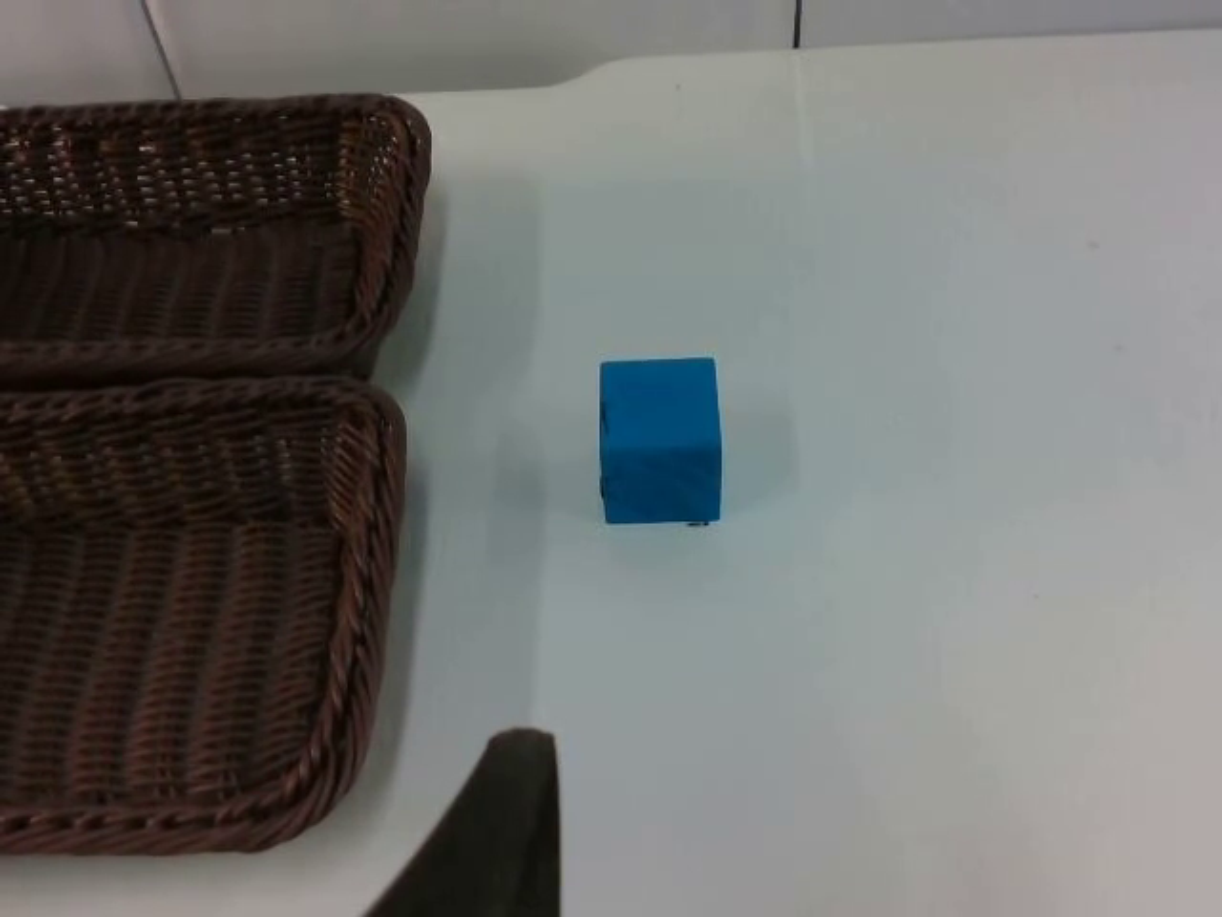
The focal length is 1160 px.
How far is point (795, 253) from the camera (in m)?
0.594
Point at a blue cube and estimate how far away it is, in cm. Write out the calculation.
Location: (661, 440)
Edges: (661, 360), (661, 522)
Apparent size = 522 - 360 = 162 px
Real size: about 6.7 cm
Distance from the camera = focal length * real size / apparent size = 1160 * 6.7 / 162 = 48.0 cm
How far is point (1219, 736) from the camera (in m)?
0.408
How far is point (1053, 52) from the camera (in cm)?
69.8
